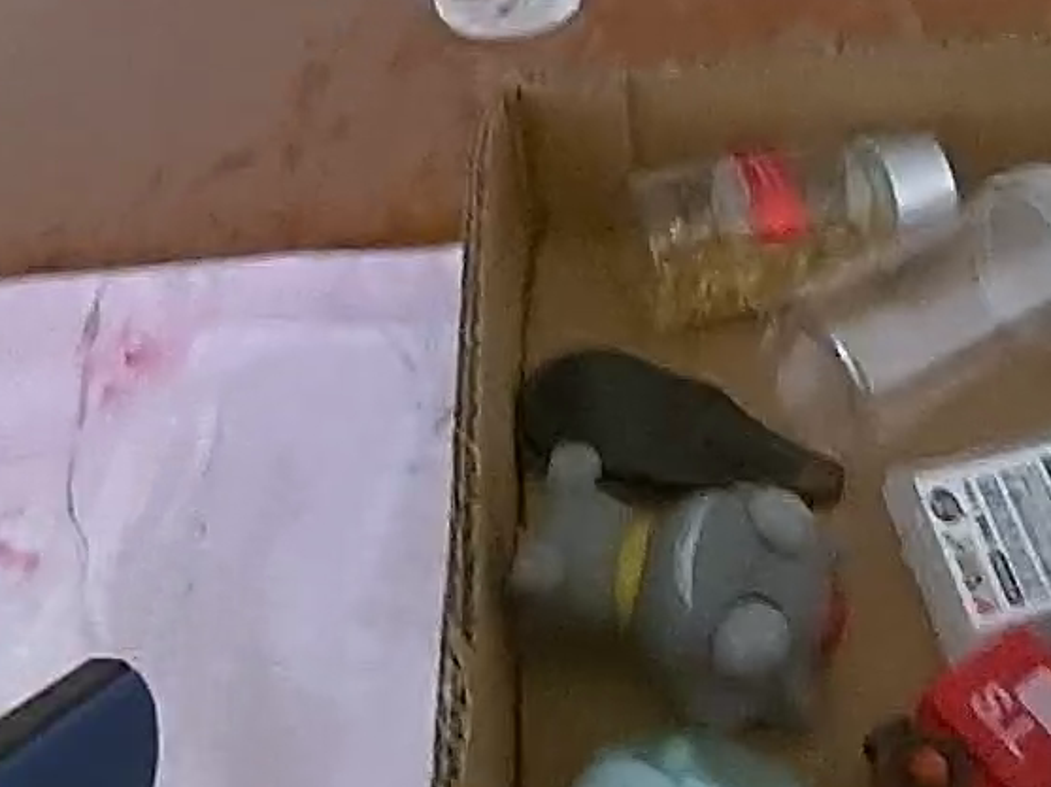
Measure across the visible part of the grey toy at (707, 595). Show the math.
True span ≈ 7.1 cm
Edges: (526, 532), (834, 639)
Span in the image = √((834 - 526)² + (639 - 532)²) = 326 px
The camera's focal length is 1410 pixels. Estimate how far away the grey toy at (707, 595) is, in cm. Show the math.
Depth = focal length × true span / span in the image = 1410 × 7.1 / 326 = 30.7 cm
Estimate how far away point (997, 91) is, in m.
0.40
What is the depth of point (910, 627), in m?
0.33
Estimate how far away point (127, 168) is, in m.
0.49
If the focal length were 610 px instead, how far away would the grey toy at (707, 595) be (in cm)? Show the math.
Depth = focal length × true span / span in the image = 610 × 7.1 / 326 = 13.3 cm
